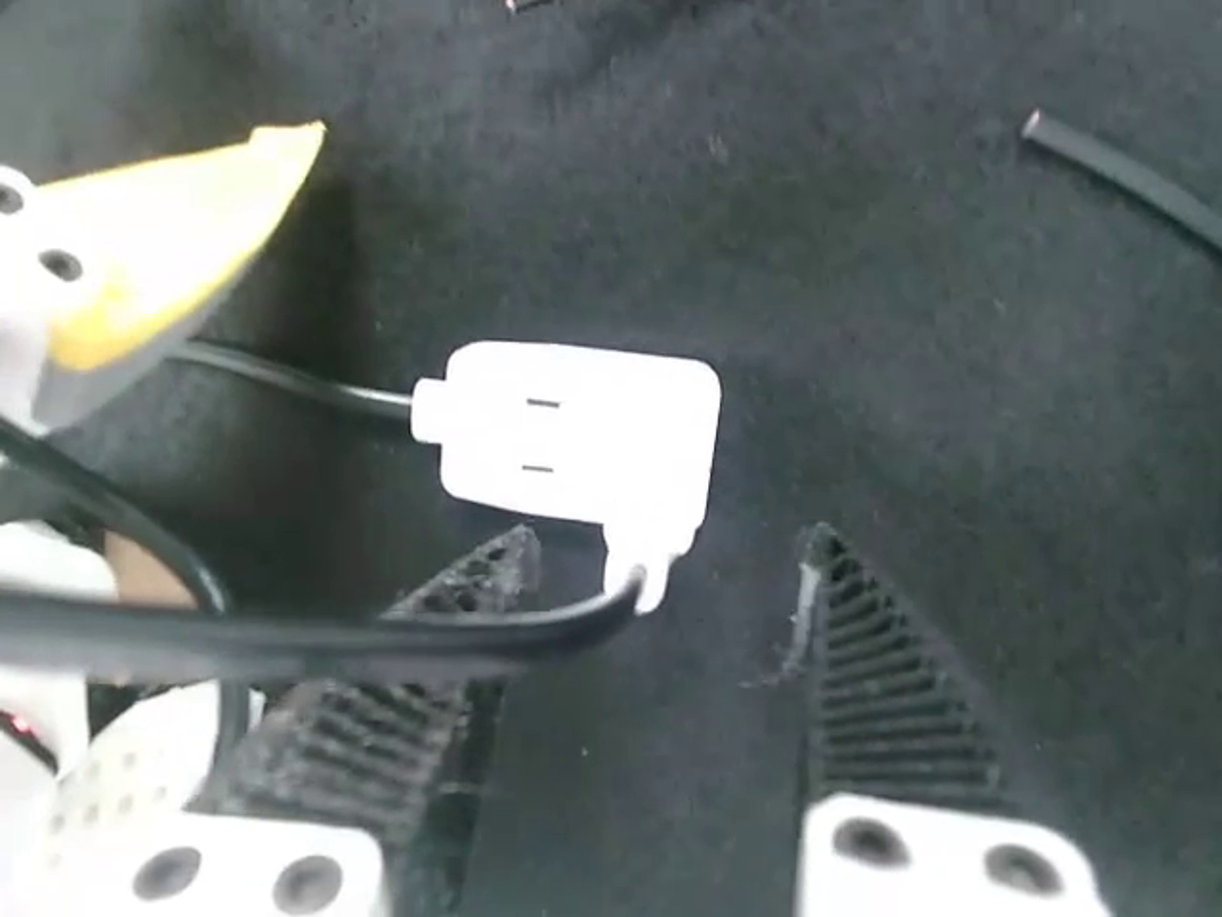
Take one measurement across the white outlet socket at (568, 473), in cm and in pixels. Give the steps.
Actual size ~ 5.0 cm
Endpoints: (440, 458), (707, 491)
Size in pixels = sqrt((707 - 440)**2 + (491 - 458)**2) = 269 px
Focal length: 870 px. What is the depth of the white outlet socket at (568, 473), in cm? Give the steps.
Depth = focal length * actual size / size in pixels = 870 * 5.0 / 269 = 16.2 cm
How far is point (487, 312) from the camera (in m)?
0.170
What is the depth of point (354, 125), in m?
0.165
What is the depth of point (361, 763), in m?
0.088
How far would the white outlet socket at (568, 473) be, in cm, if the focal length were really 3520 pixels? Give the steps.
Depth = focal length * actual size / size in pixels = 3520 * 5.0 / 269 = 65.4 cm
